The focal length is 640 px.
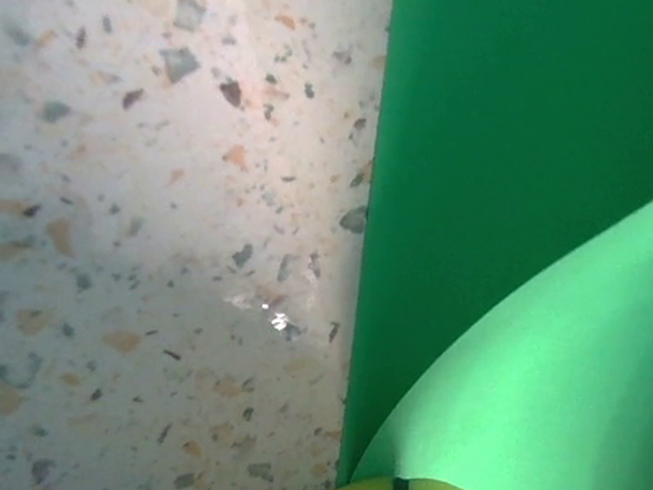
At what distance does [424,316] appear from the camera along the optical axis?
0.085 meters

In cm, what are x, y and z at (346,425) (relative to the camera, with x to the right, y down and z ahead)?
(0.3, 2.4, 8.3)

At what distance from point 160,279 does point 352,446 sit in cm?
3.7

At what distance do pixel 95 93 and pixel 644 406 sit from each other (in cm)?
12.6

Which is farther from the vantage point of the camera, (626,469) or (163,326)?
(626,469)

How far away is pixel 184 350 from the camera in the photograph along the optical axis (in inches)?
2.65

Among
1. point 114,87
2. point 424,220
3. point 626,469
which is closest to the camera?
point 114,87

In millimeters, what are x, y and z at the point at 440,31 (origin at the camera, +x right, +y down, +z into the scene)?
(13, -25, 74)

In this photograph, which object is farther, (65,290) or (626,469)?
(626,469)

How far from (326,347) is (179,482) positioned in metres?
0.022

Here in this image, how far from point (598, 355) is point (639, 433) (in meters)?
0.034

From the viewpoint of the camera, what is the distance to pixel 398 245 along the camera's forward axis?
3.13 inches

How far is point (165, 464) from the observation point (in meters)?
0.069

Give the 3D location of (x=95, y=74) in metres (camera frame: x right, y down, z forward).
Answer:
(-0.019, -0.014, 0.056)

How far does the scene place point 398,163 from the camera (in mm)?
76

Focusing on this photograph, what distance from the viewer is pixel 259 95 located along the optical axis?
65mm

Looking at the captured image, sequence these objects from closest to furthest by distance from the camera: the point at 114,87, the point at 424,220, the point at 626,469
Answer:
the point at 114,87, the point at 424,220, the point at 626,469

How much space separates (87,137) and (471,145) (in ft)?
0.152

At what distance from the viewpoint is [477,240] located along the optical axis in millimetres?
87

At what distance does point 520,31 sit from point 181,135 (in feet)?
0.151

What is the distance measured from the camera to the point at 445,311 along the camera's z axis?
8.7 centimetres

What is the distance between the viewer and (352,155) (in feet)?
0.239

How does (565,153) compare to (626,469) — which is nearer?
(565,153)
